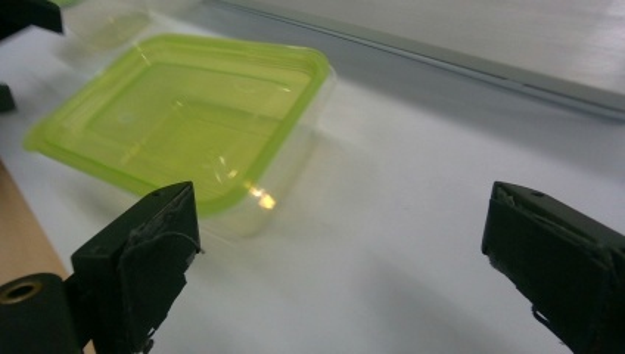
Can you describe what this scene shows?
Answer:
A clear plastic container with a translucent green lid sits on a white surface. Dark gripper fingers come in from the left and right edges, and another clear item is partly visible at the upper left. The picture is somewhat blurry.
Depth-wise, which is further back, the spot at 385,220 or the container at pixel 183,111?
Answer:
The container at pixel 183,111.
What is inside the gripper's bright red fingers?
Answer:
The fingers are black, not red, and nothing is held between them.
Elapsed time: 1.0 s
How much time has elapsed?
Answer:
1.0 s
